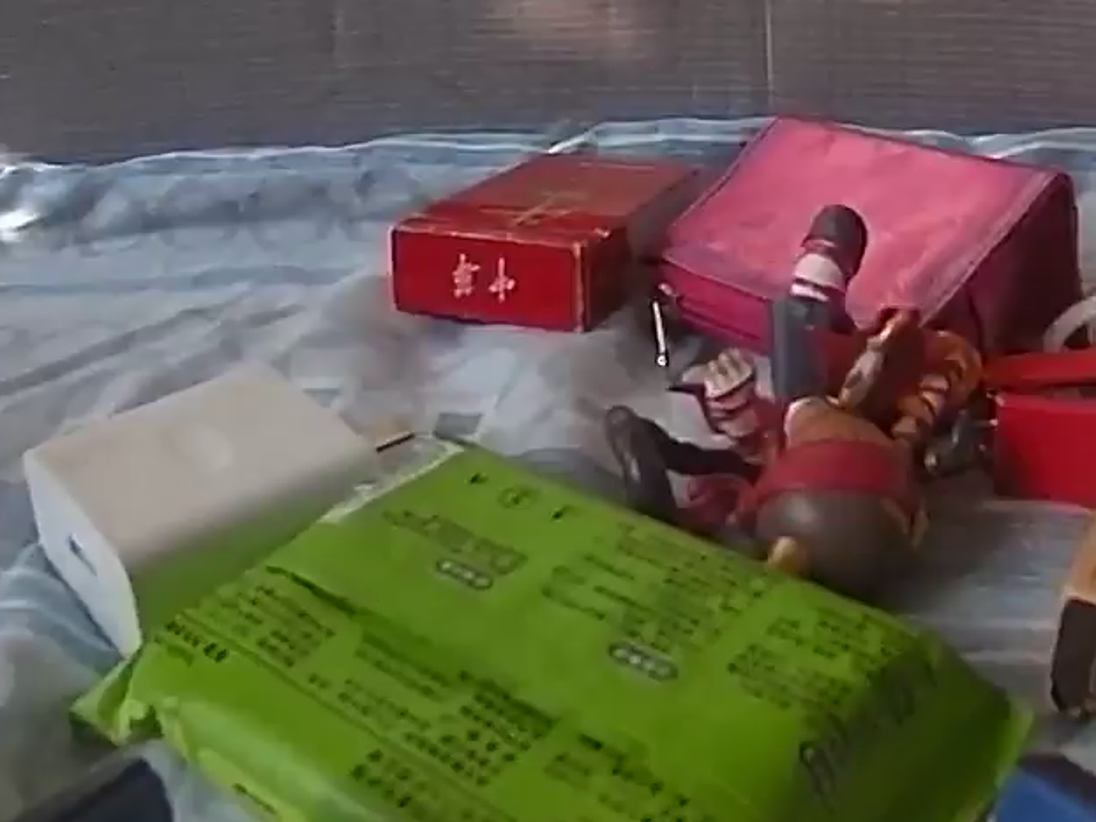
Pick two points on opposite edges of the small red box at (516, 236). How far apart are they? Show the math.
Physical size ≈ 6.9 cm
Endpoints: (391, 226), (655, 249)
Apparent size = √((655 − 391)² + (249 − 226)²) = 265 px
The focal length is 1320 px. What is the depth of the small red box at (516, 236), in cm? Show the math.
Distance = focal length × physical size ÷ apparent size = 1320 × 6.9 ÷ 265 = 34.4 cm
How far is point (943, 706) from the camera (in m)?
0.184
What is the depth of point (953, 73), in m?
0.407
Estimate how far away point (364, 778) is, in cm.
16.6
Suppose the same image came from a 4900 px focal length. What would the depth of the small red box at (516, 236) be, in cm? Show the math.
Distance = focal length × physical size ÷ apparent size = 4900 × 6.9 ÷ 265 = 127.6 cm
